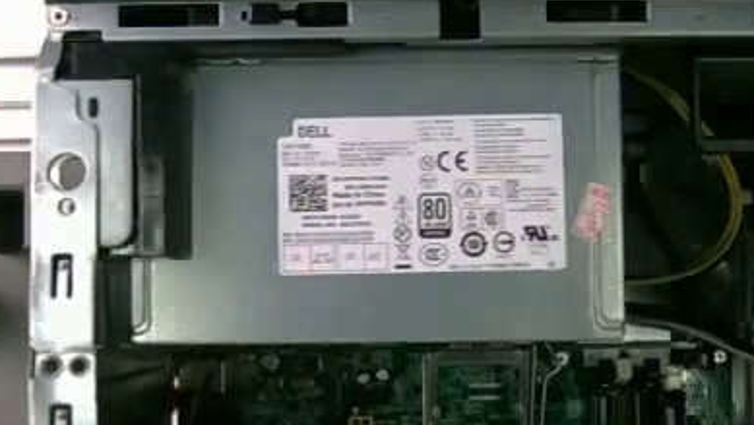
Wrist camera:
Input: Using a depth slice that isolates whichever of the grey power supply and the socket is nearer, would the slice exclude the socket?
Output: yes
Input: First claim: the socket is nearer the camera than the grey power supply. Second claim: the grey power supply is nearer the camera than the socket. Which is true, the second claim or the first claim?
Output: the second claim
